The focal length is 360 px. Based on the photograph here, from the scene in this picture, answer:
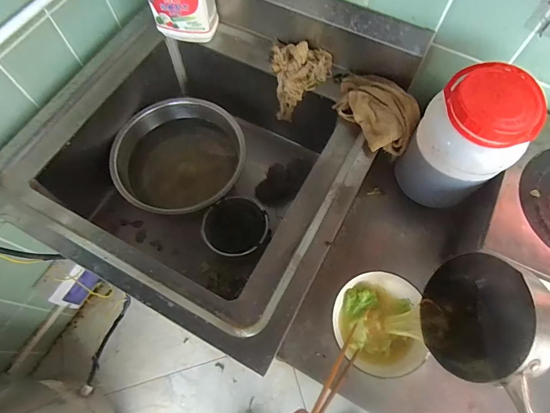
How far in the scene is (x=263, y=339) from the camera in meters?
0.60

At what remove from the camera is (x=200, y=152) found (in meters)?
0.97

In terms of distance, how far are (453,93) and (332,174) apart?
0.838 feet

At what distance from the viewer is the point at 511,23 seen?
61.0 cm

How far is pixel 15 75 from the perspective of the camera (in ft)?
2.39

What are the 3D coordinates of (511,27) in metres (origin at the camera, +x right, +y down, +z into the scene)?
(0.409, -0.309, 0.615)

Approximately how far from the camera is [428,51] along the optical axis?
2.398 ft

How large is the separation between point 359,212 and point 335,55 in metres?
0.37

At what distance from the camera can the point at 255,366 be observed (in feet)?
1.93

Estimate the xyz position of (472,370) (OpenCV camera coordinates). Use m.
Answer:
(0.301, 0.249, 0.548)

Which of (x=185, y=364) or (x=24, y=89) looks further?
(x=185, y=364)

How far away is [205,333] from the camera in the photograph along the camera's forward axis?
0.59m

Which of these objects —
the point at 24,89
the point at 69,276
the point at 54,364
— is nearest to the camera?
the point at 24,89

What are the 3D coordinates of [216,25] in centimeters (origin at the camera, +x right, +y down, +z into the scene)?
(-14.1, -44.1, 87.0)

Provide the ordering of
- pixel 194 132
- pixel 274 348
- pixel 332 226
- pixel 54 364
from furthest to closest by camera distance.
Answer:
pixel 54 364, pixel 194 132, pixel 332 226, pixel 274 348

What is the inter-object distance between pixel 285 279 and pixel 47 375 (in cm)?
107.3

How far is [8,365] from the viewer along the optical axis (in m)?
1.10

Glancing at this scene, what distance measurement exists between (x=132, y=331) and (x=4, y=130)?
795 millimetres

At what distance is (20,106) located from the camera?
2.505 ft

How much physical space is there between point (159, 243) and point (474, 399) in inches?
30.09

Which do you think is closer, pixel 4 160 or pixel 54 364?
pixel 4 160

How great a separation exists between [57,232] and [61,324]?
766 millimetres

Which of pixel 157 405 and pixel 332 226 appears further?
pixel 157 405
